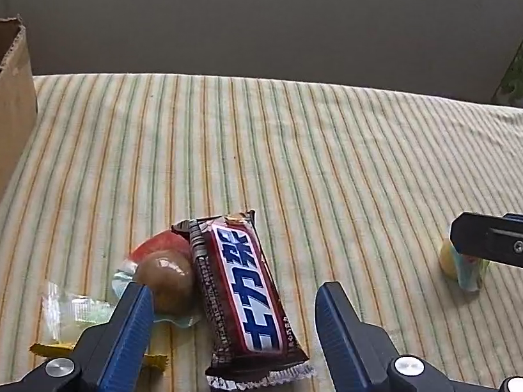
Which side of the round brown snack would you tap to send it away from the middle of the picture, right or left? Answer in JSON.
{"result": "right"}
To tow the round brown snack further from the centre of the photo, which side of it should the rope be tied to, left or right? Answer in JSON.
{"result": "left"}
